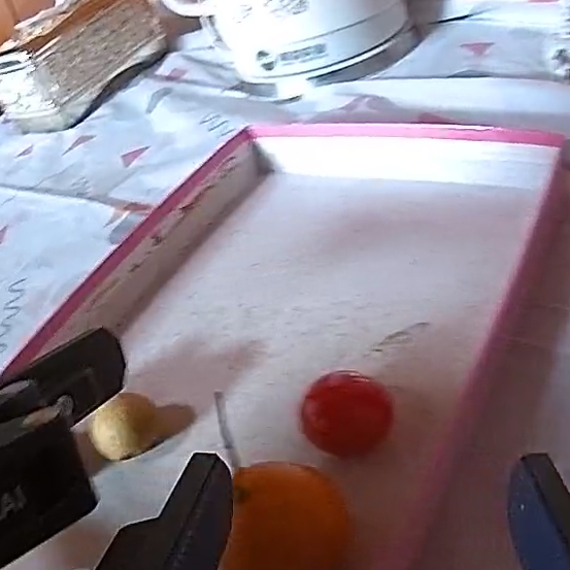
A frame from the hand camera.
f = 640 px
Q: which way does the stemmed orange located at [283, 540] move in the image to get to the red fruit located at [346, 411], up or down?
A: up
Q: Considering only the image's vertical axis, to reach the tan round fruit located at [122, 426], which way does the pink-rimmed tray located at [516, 288] need to move?
A: down
Q: which way does the stemmed orange located at [283, 540] need to move to get to the silver tissue box located at [78, 56]? left or right?
A: left
Q: Centring the tan round fruit located at [122, 426] horizontally in the frame: does it need to travel right or left?
A: right
Q: Tell me whether the red fruit located at [346, 411] needs to go down or up in the image to reach the silver tissue box located at [78, 56].
A: up
